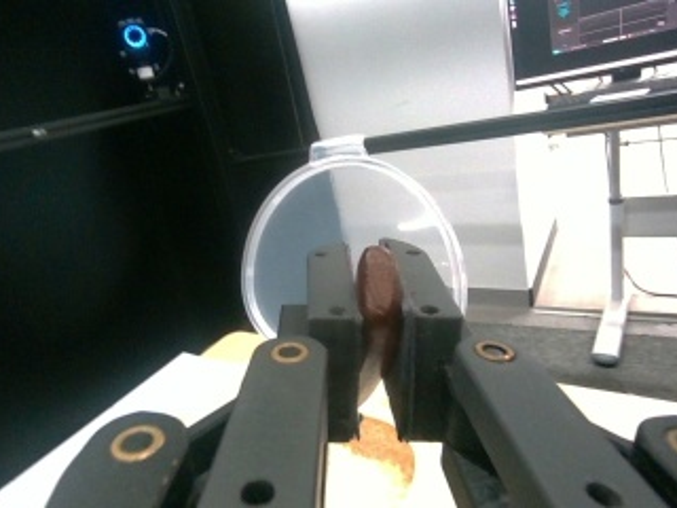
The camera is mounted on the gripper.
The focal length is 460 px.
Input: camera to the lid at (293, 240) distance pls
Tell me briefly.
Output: Close to 31.9 centimetres.
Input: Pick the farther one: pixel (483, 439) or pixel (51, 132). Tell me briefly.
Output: pixel (51, 132)
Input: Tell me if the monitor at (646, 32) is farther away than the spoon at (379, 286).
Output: yes
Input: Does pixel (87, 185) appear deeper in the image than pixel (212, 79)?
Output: no
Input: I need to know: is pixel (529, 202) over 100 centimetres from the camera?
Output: yes
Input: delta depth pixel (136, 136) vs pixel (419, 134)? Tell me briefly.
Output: That's about 17.4 centimetres.
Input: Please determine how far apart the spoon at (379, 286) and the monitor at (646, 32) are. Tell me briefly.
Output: It's about 165.4 centimetres.
